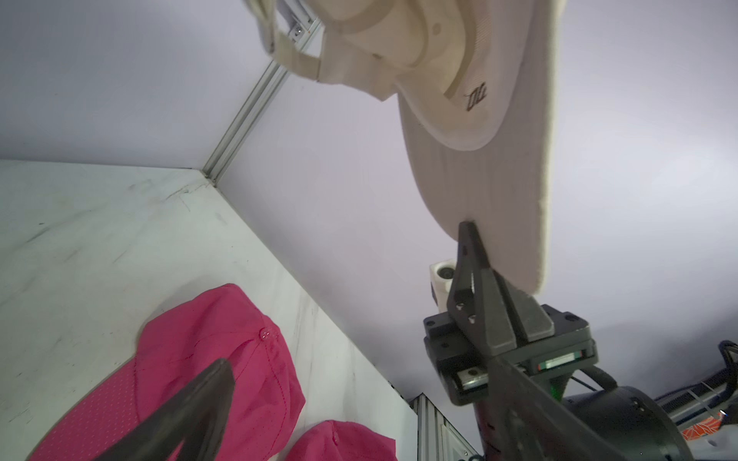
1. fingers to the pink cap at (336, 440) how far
~34.8 centimeters
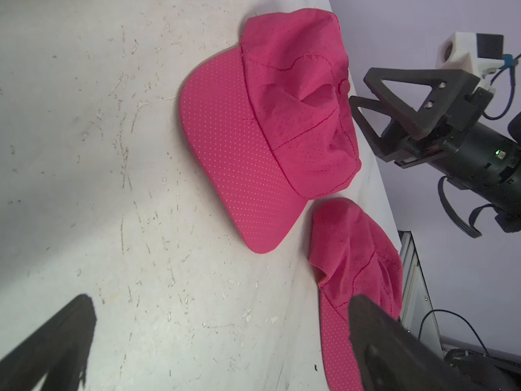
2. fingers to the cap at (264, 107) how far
~17.7 centimeters
